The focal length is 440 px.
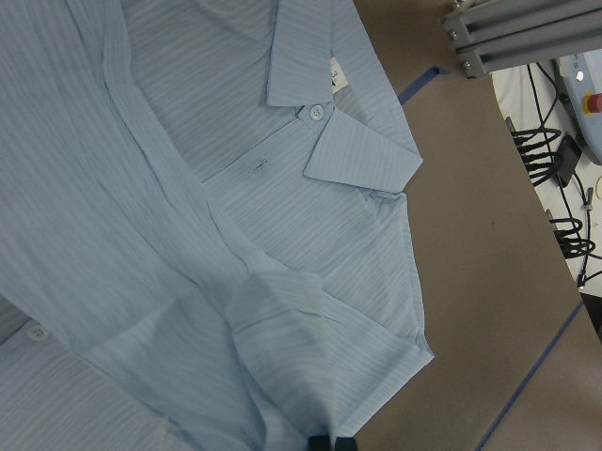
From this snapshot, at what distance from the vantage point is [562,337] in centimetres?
59.1

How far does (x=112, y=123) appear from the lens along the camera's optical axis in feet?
0.94

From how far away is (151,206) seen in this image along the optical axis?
0.30 meters

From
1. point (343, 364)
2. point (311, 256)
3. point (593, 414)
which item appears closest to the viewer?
point (311, 256)

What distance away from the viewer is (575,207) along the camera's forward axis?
72.9 cm

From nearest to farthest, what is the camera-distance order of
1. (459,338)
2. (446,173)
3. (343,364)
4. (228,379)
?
(228,379), (343,364), (446,173), (459,338)

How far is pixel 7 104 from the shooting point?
25.4 cm

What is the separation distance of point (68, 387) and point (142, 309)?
0.226 feet

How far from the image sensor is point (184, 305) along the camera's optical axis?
1.018ft

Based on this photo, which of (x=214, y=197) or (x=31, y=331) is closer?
(x=31, y=331)

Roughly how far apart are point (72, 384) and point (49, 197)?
125mm

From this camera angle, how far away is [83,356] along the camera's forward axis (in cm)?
28.3

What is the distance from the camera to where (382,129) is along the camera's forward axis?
0.40 m

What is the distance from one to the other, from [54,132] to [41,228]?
6.0 cm

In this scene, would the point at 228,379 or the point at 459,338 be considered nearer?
the point at 228,379

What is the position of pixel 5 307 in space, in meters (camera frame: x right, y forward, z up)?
(-0.182, 0.267, -0.049)

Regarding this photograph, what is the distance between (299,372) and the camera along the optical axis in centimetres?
19.6

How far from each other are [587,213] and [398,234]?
1.693 feet

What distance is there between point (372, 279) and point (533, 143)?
409 mm

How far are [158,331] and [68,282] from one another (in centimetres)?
6.5

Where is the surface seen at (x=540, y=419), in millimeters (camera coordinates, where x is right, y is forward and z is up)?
(322, 587, -258)

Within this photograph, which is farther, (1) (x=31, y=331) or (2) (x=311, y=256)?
(2) (x=311, y=256)

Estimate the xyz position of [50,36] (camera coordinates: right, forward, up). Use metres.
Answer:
(-0.153, 0.265, 0.117)
